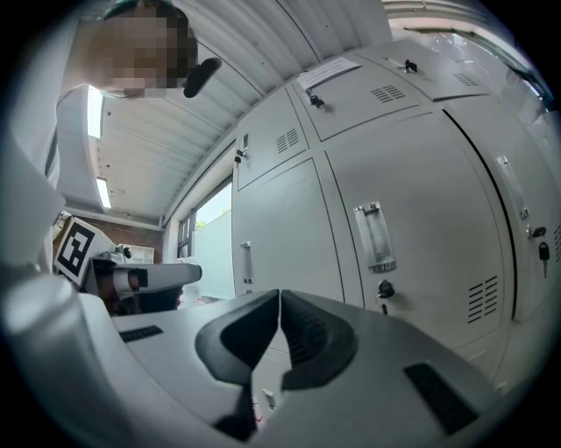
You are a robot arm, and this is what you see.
Input: Along the viewing direction, how far away is the point at (x=181, y=270)? Tell me briefly.
Output: The scene depth at the point at (x=181, y=270) is 128 mm.
Input: Quick one: the point at (x=373, y=227) nearer the lens than the point at (x=181, y=318)? Yes or no?
Output: no
Input: Depth to the point at (x=223, y=222), please. Answer in a sentence.
Output: The estimated depth of the point at (x=223, y=222) from the camera is 1902 mm.
Input: Of the two, the point at (x=209, y=126) and the point at (x=355, y=116), which is closest to the camera? Answer in a sentence.
Output: Of the point at (x=209, y=126) and the point at (x=355, y=116), the lower depth value goes to the point at (x=355, y=116).
Input: In this picture, how far from the camera is the point at (x=177, y=180)? Tell me briefly.
Output: The point at (x=177, y=180) is at a depth of 2128 mm.
